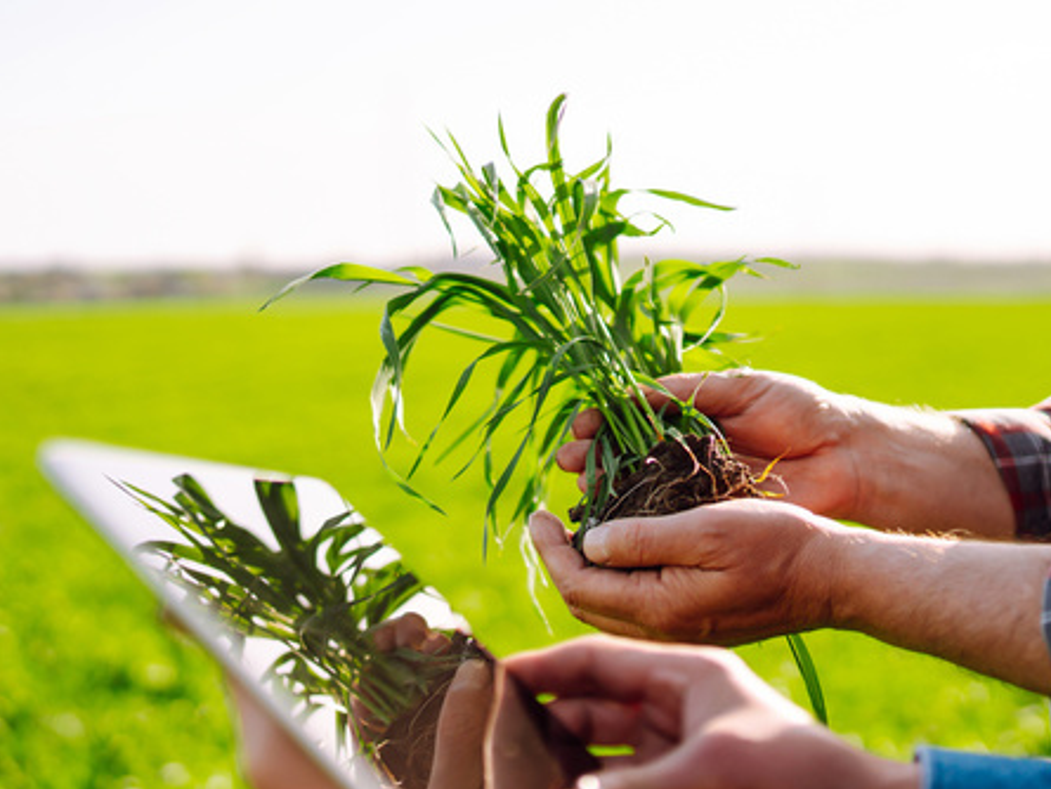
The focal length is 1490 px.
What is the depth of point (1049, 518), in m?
0.69
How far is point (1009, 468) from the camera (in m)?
0.68
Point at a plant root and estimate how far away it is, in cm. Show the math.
Position in the image: (674, 483)
Opposite edges: (570, 513), (742, 461)
Size in pixels = sqrt((742 - 570)^2 + (513 - 461)^2) = 180 px
True size: about 8.0 cm
Depth = focal length * true size / size in pixels = 1490 * 8.0 / 180 = 66.2 cm
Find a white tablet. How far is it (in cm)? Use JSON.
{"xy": [331, 643], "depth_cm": 46.9}
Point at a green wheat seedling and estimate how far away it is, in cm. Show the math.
Position in the image: (563, 348)
Opposite edges: (440, 140), (823, 716)
Size in pixels = sqrt((823 - 440)^2 + (716 - 140)^2) = 692 px
True size: about 30.7 cm
Depth = focal length * true size / size in pixels = 1490 * 30.7 / 692 = 66.1 cm
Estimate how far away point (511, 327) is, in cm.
66.3
